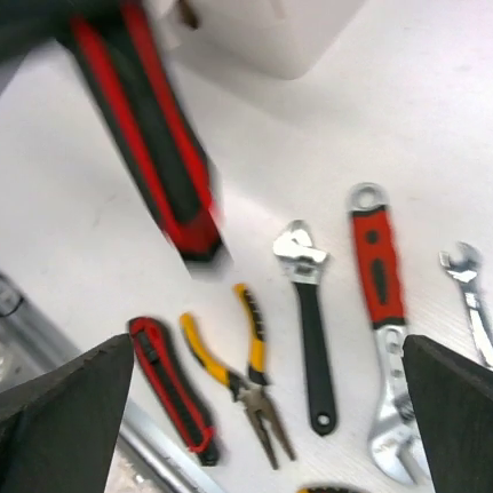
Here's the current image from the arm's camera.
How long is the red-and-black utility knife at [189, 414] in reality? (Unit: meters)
0.153 meters
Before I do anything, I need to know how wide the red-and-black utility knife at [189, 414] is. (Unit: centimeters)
3.2 centimeters
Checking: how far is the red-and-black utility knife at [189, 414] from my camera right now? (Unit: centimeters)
39.8 centimeters
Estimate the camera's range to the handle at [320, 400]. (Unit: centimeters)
37.7 centimeters
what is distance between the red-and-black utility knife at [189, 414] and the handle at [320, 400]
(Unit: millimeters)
117 millimeters
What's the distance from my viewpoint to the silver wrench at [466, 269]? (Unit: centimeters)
37.1 centimeters
